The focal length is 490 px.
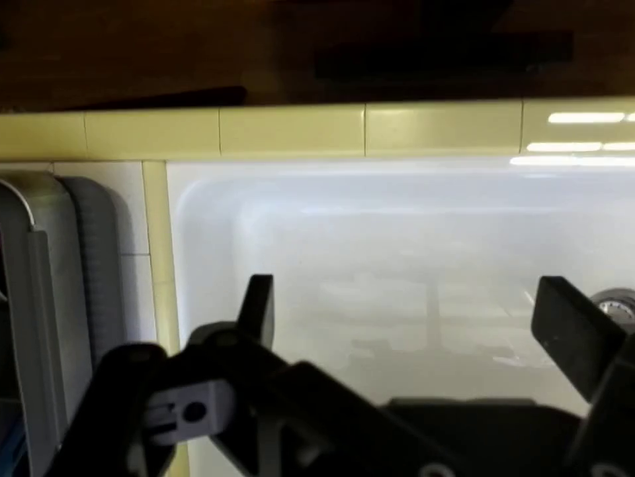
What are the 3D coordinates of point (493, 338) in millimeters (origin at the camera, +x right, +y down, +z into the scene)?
(257, 146, 711)

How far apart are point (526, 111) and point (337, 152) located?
0.635 ft

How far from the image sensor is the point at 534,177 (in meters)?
0.532

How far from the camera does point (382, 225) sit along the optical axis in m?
0.696

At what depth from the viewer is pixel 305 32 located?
4.605 feet

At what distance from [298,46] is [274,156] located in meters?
1.006

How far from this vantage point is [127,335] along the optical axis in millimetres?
579

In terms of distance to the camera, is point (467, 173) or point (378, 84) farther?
point (378, 84)

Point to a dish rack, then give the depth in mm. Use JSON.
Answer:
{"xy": [59, 297], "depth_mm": 473}

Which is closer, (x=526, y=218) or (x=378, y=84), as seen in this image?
(x=526, y=218)

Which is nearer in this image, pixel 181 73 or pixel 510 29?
pixel 510 29

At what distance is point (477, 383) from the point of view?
725 mm

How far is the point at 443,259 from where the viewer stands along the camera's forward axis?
697 mm

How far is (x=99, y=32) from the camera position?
1.501 m

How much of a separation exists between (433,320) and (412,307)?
0.036 metres

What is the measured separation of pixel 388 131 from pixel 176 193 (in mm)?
250

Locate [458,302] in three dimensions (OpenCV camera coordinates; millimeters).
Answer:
(205, 93, 706)

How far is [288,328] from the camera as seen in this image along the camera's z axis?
742 millimetres
